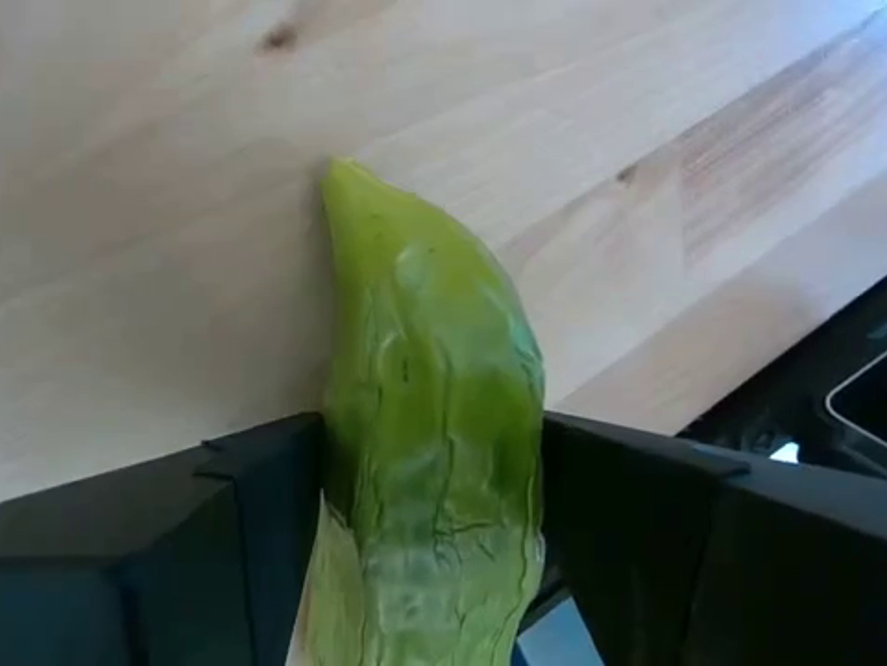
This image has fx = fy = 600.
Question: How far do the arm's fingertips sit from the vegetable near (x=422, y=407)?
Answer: Approximately 2.5 cm.

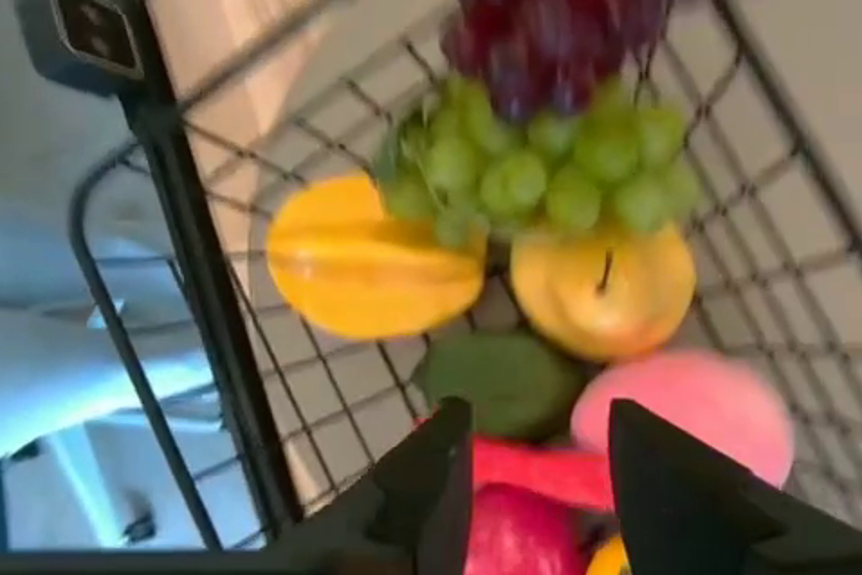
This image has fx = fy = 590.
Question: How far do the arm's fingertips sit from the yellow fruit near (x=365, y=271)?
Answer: Approximately 14.3 cm.

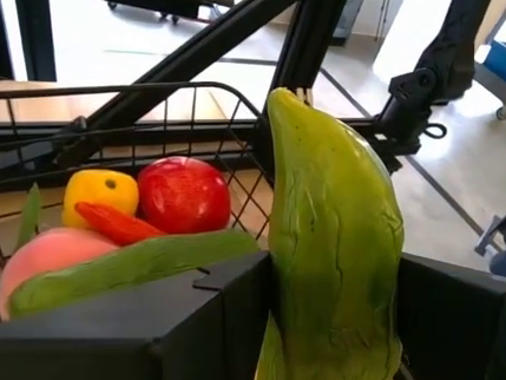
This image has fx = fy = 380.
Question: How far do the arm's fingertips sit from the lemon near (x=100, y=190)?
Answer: Approximately 21.0 cm.

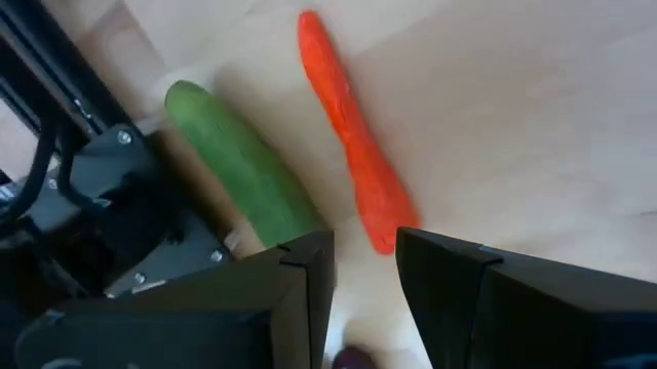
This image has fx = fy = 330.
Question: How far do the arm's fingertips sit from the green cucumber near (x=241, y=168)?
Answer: Approximately 11.9 cm.

